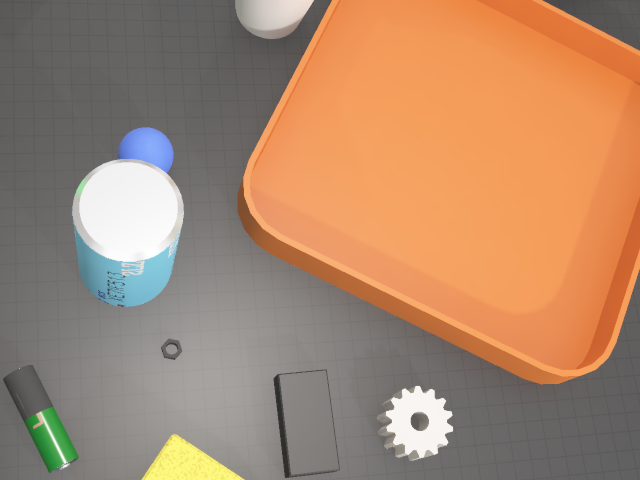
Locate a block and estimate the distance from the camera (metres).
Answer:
(306, 423), 0.649 metres

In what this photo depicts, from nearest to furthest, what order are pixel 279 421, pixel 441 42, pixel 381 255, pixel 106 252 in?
1. pixel 106 252
2. pixel 279 421
3. pixel 381 255
4. pixel 441 42

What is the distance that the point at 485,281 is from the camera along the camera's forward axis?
2.392 feet

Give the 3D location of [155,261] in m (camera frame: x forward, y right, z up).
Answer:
(0.576, -0.101, -0.013)

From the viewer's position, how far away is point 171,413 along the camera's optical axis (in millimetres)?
652

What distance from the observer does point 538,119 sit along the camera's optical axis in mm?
785

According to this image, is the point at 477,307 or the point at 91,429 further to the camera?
the point at 477,307

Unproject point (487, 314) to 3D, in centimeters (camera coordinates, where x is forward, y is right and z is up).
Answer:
(72.1, 12.9, -5.7)

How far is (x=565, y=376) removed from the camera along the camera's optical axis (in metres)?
0.68

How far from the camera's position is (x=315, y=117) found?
0.74 m

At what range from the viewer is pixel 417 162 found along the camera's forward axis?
0.75m

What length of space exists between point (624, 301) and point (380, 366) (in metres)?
0.19

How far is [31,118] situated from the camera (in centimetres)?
69.6

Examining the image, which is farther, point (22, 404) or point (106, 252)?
point (22, 404)

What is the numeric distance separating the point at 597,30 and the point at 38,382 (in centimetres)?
52.4

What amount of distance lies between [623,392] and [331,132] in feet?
1.00

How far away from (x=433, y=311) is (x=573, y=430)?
0.15 metres

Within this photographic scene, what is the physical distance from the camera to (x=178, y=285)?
2.233ft

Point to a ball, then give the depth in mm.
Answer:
(147, 147), 666 mm
